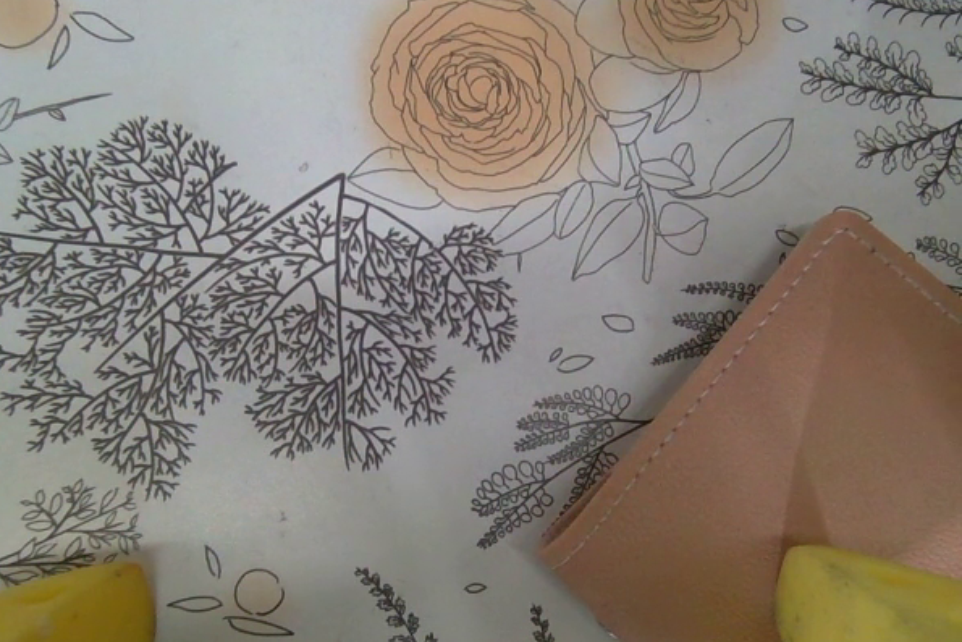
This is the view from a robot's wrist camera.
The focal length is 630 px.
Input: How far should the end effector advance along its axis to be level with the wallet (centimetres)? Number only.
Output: 1.1
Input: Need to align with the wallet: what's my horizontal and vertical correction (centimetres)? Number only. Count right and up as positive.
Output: (5.3, 2.0)
